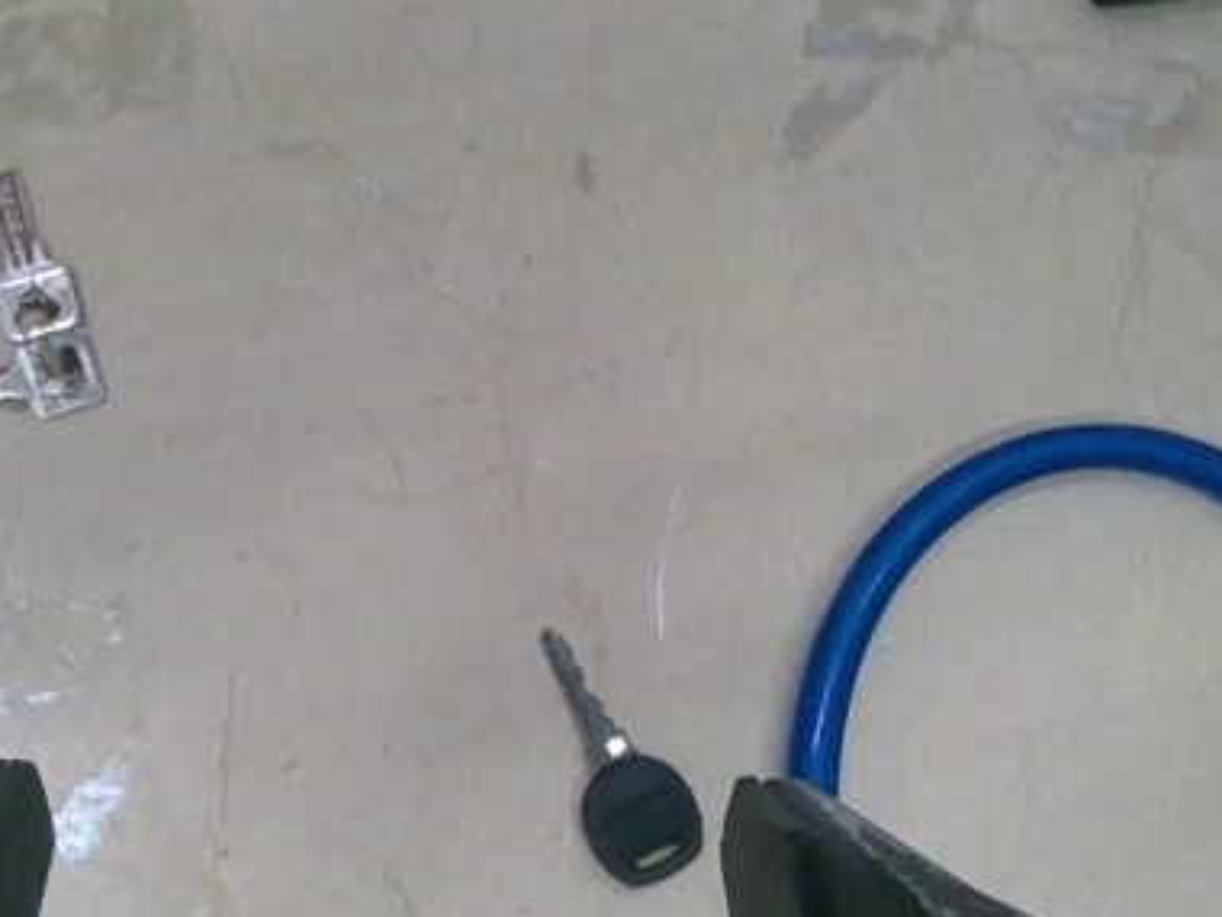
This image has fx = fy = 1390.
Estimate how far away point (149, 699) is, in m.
0.316
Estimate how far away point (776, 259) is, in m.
0.348
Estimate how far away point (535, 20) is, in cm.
34.5
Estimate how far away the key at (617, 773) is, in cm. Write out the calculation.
Physical span: about 6.3 cm
Edge pixels: (547, 631), (667, 873)
Span in the image = sqrt((667 - 547)^2 + (873 - 631)^2) = 270 px
Depth = focal length * physical span / span in the image = 1390 * 6.3 / 270 = 32.4 cm
